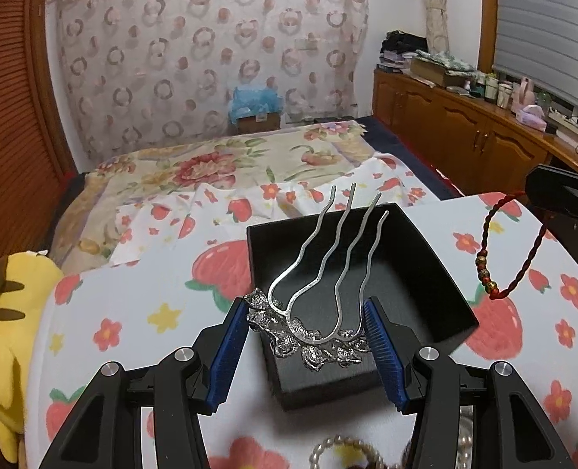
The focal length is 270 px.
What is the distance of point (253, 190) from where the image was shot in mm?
785

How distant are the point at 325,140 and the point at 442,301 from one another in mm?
1088

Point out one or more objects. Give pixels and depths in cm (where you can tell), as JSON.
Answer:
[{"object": "strawberry-print bed cover", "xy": [135, 310], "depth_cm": 21.4}, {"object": "yellow plush toy", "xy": [2, 331]}, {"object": "silver hair comb", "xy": [311, 355], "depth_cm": 10.6}, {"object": "open black box", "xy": [329, 387], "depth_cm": 11.9}, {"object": "red cord bracelet", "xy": [528, 258]}]

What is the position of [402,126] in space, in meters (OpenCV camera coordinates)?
(0.829, -0.811, 1.724)

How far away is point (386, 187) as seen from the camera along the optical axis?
724 millimetres

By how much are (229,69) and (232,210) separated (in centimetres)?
141.4

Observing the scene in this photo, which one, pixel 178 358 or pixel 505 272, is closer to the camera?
pixel 178 358

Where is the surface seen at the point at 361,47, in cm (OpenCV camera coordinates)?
(54.3, -147.8, 164.8)

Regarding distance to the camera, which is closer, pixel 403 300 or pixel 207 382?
pixel 207 382

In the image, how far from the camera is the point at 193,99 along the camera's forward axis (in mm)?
1642

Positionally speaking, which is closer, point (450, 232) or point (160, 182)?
point (450, 232)

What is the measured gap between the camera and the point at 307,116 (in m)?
1.92

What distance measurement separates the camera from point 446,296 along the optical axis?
155mm

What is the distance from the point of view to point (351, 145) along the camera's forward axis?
1101 millimetres

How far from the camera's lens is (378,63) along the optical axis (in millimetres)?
1763

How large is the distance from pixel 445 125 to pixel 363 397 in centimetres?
163.0

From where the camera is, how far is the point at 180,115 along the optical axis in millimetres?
1691

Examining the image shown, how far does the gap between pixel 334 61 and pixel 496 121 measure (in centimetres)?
124.7
